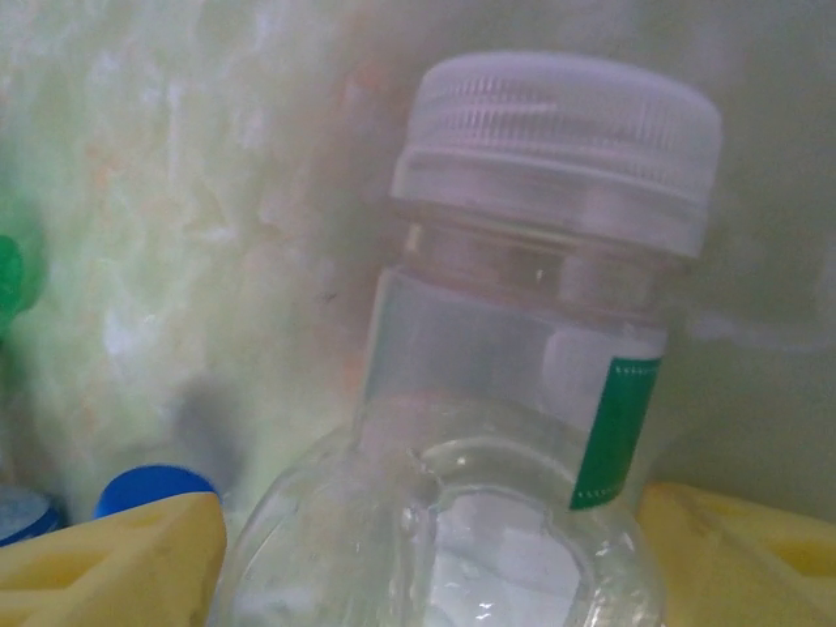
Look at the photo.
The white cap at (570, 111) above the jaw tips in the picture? Yes.
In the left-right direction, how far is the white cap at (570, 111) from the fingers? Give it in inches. Looks like 0.9 inches right.
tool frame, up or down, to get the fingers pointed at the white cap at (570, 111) It's up.
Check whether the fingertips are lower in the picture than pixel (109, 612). No.
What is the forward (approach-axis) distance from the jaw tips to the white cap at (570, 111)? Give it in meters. 0.024 meters or so.
